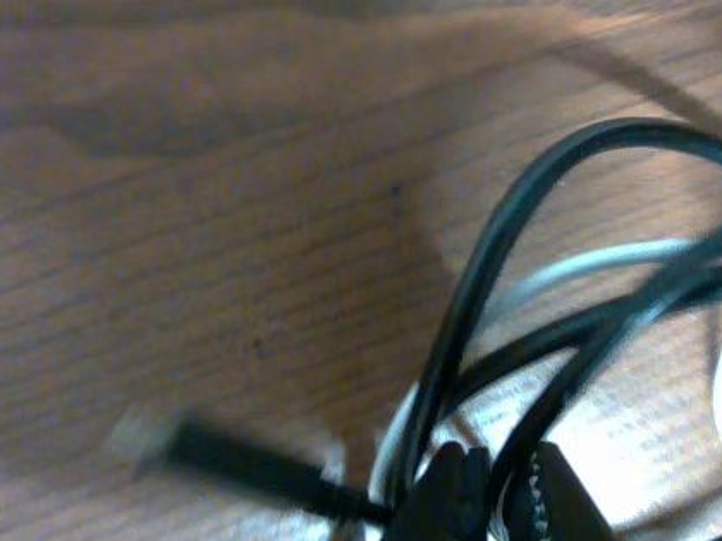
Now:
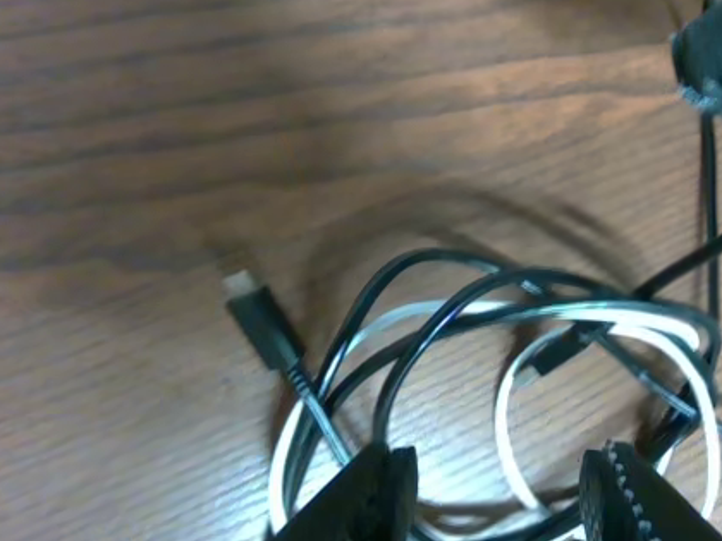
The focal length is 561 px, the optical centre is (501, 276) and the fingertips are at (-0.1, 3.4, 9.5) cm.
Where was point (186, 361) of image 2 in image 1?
[193, 310]
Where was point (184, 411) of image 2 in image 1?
[193, 388]
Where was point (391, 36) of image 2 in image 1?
out of view
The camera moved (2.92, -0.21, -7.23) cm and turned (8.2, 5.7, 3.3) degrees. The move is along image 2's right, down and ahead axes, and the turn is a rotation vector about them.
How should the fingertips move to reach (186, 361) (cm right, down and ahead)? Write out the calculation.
Same point in image 1: (193, 310)
Lens distortion: small
With the camera's turn undone = (193, 310) rotated by (-8.2, -5.7, -3.3) degrees = (113, 418)
Parallax in x = 113 - 186 = -73 px
Pixels from centre = 113 - 501 = -388 px
Depth = (focal length * move right - pixels from centre * move ahead) / parallax = (561 * 2.92 - (-388) * (-7.23)) / (-73) = (1638.12 - 2805.24) / (-73) = -1167.12 / (-73) = 16.0 cm
Right of the camera = (x - centre x) * depth / focal length = (186 - 501) * 16.0 / 561 = -9.0 cm
Down from the camera = (y - centre y) * depth / focal length = (361 - 276) * 16.0 / 561 = 2.4 cm
Offset = (right, down, depth) - fingertips = (-9.0, 2.4, 16.0) - (-0.1, 3.4, 9.5) = (-8.9, -1.0, 6.5) cm
Would closing now pinch that exact spot? no
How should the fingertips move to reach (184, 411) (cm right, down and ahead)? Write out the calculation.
Same point in image 1: (193, 388)
Lens distortion: small
With the camera's turn undone = (193, 388) rotated by (-8.2, -5.7, -3.3) degrees = (110, 507)
Parallax in y = 507 - 411 = 96 px
Pixels from centre = 507 - 276 = 231 px
Depth = (focal length * move down - pixels from centre * move ahead) / parallax = (561 * (-0.21) - 231 * (-7.23)) / 96 = (-117.81 - (-1670.13)) / 96 = 1552.32 / 96 = 16.2 cm
Right of the camera = (x - centre x) * depth / focal length = (184 - 501) * 16.2 / 561 = -9.2 cm
Down from the camera = (y - centre y) * depth / focal length = (411 - 276) * 16.2 / 561 = 3.9 cm
Offset = (right, down, depth) - fingertips = (-9.2, 3.9, 16.2) - (-0.1, 3.4, 9.5) = (-9.1, 0.5, 6.7) cm
Would closing now pinch that exact spot? no
